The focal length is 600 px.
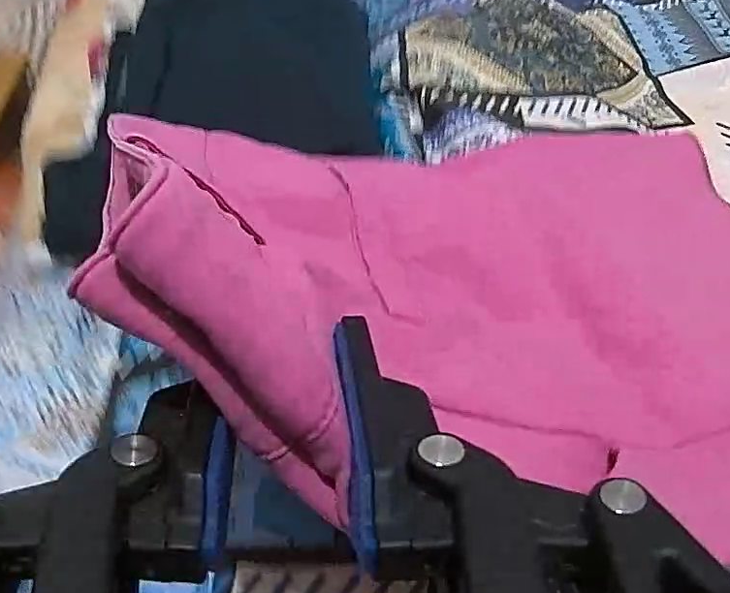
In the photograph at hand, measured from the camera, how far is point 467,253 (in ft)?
0.634

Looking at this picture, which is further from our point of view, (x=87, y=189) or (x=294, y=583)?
(x=87, y=189)

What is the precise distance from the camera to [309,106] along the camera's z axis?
0.392m

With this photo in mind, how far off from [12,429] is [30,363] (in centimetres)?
4.9

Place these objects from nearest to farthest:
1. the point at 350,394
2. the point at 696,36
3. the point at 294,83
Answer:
the point at 350,394 < the point at 294,83 < the point at 696,36

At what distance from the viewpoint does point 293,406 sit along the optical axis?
97 millimetres

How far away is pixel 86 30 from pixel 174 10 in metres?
0.216

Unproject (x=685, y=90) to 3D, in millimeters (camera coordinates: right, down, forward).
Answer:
(282, -161, 438)

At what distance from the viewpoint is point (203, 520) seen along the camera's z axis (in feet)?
0.249

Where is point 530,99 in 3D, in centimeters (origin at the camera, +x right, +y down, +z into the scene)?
(12.0, -13.5, 39.4)

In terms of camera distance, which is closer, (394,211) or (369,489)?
(369,489)

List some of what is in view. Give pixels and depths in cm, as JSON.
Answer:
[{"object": "dark garment", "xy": [246, 46], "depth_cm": 44.6}, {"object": "pink pants", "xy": [527, 297], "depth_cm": 19.5}]

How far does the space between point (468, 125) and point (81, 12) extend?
54.4cm

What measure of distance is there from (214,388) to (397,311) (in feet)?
0.262

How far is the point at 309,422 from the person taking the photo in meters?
0.098

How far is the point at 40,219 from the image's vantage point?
16.67 inches

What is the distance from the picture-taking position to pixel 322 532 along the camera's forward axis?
0.176 metres

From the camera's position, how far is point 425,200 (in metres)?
0.200
